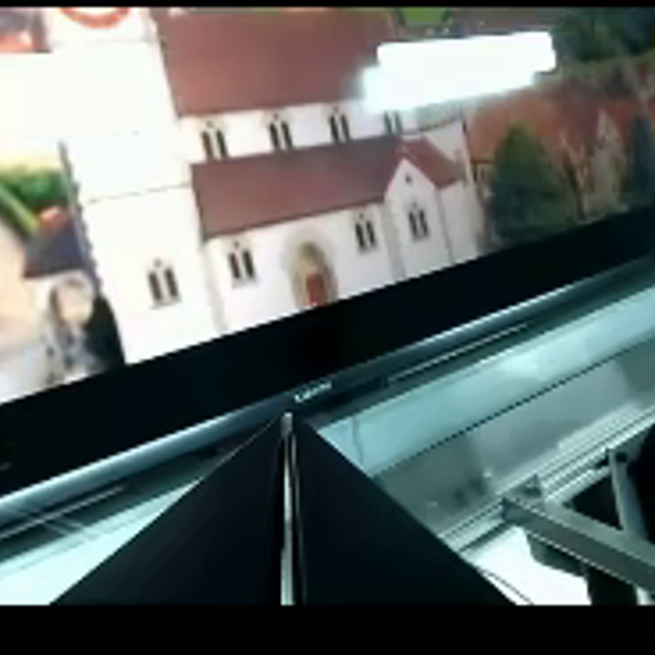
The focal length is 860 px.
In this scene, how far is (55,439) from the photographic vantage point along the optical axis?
386 millimetres

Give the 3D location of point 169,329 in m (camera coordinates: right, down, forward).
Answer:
(-0.079, 0.001, 0.422)

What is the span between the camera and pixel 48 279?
1.254 feet

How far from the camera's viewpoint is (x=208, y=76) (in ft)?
1.440

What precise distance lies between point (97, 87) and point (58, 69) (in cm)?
2.0

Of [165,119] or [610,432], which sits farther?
[610,432]

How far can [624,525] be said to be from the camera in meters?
0.645

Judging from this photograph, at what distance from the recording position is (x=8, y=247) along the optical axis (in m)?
0.371

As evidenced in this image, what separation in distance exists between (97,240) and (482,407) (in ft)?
0.948

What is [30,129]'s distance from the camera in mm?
378

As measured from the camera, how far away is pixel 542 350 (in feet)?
2.033

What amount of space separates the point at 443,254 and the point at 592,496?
0.223m

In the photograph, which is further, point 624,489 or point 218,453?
point 624,489

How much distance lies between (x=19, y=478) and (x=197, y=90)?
21.0cm

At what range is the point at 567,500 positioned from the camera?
0.604 metres

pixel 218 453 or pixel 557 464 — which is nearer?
pixel 218 453

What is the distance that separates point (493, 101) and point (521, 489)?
26.2 cm

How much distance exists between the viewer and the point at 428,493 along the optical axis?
0.539 meters

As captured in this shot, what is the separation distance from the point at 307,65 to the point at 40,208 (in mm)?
182

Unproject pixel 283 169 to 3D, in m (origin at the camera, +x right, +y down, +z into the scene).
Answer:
(-0.024, -0.087, 0.469)

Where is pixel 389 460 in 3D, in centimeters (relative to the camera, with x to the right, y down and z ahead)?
(3.7, 8.0, 51.6)
